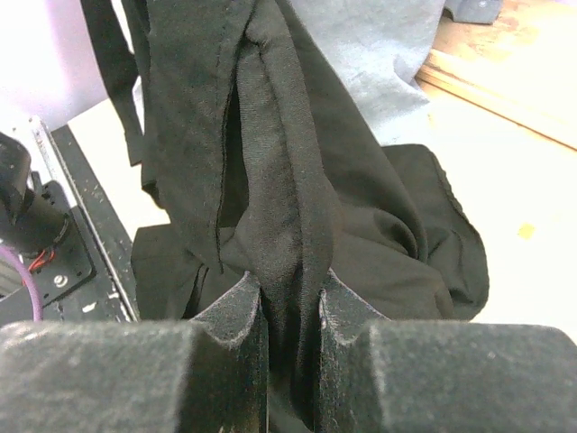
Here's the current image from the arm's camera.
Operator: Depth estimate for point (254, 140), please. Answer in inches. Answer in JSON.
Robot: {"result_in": 4.1}
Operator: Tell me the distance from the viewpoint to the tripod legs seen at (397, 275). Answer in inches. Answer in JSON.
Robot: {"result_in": null}
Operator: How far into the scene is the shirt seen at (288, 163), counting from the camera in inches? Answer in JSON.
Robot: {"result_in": 4.0}
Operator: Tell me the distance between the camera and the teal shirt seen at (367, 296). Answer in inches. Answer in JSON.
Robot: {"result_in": null}
